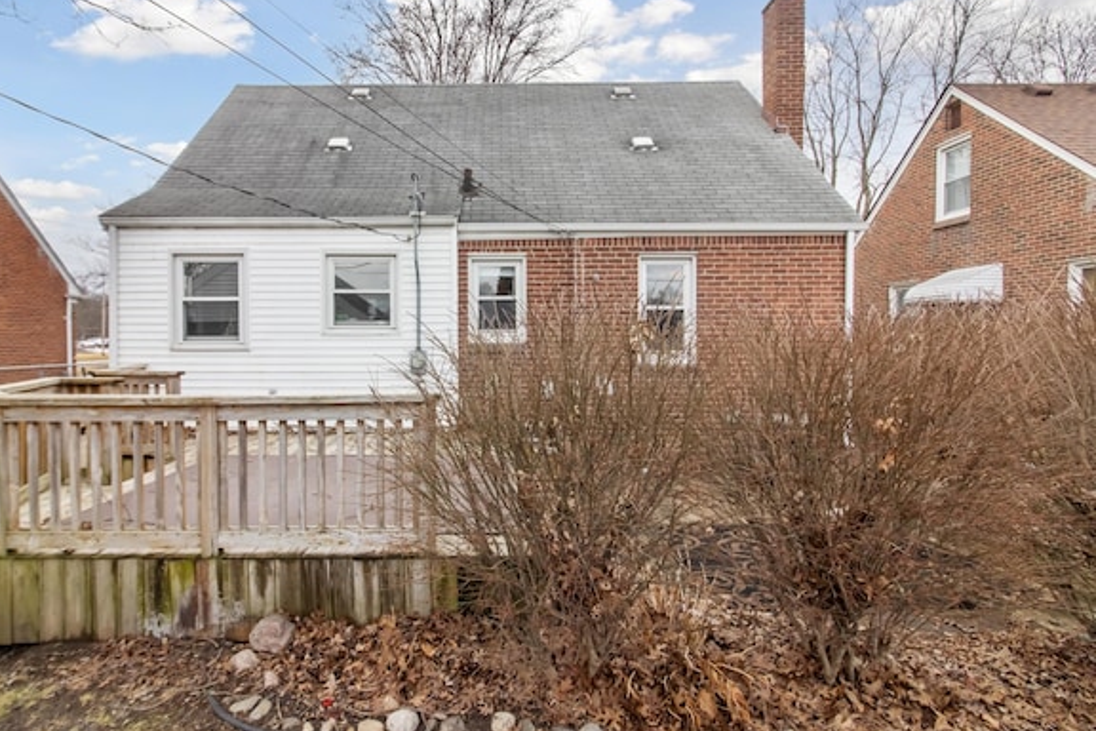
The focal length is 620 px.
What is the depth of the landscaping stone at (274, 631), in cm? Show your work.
Edges: (249, 633), (294, 632)
Actual span ~ 26.3 cm
Apparent span = sqrt((294 - 249)**2 + (633 - 632)**2) = 45 px
Distance from the camera = focal length * actual span / apparent span = 620 * 26.3 / 45 = 362.4 cm
